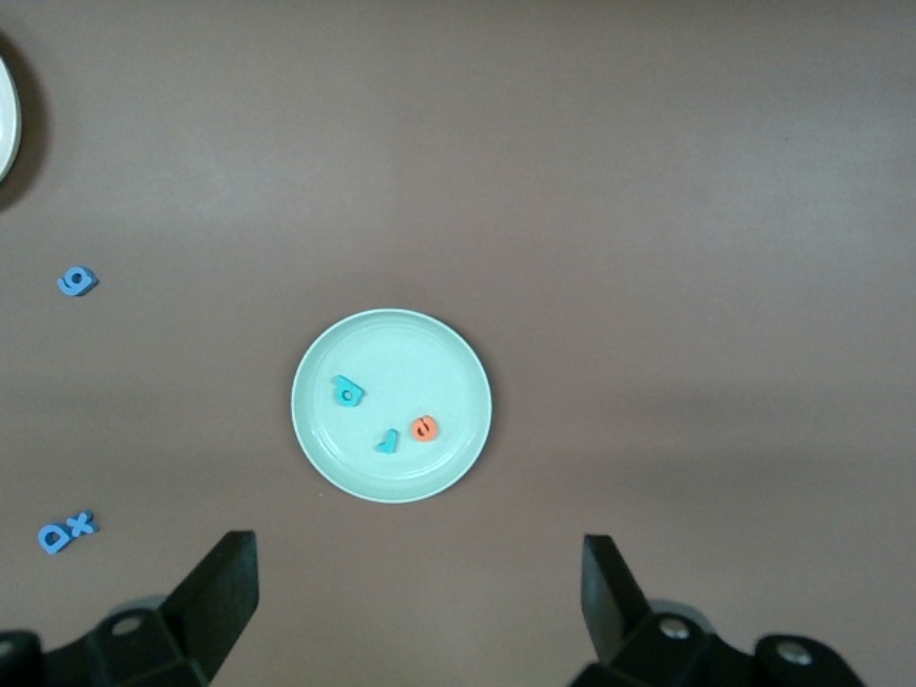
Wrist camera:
* **left or right the green plate at (415, 368):** Left.
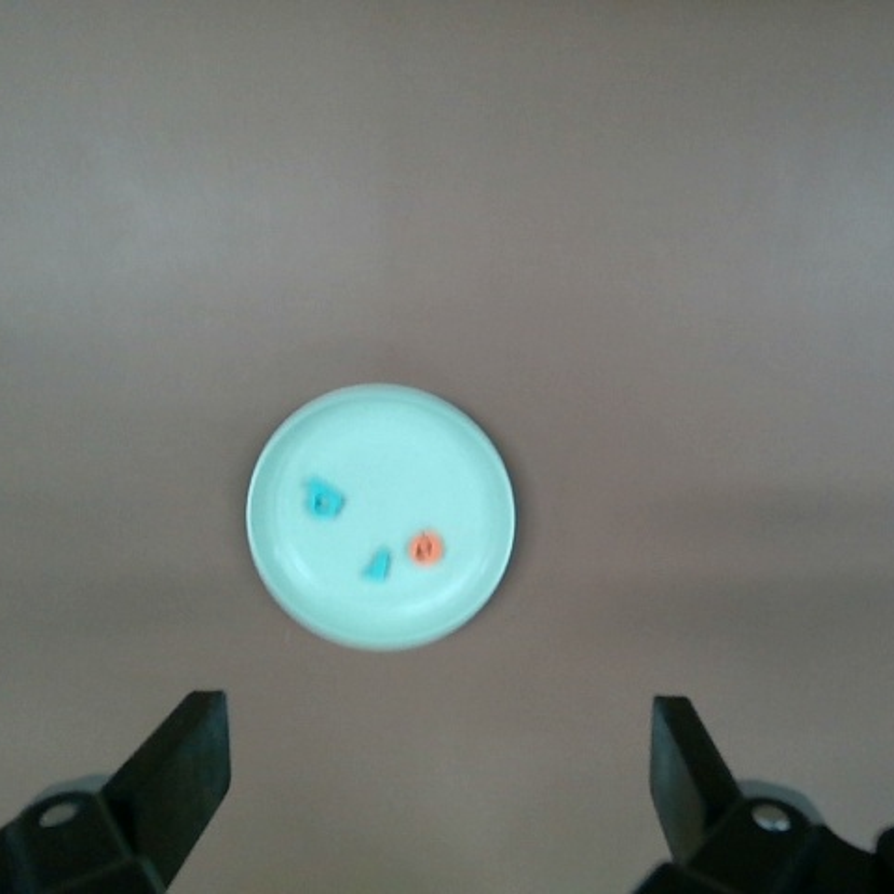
* **left or right the green plate at (380, 507):** Left.
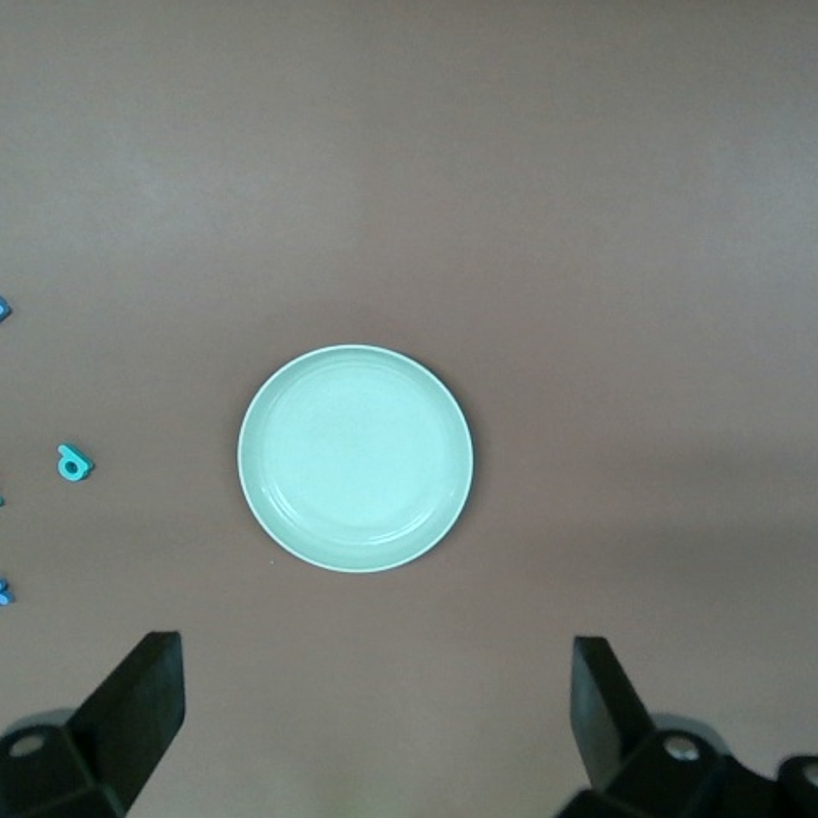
* **left or right the blue plate at (352, 443):** Left.
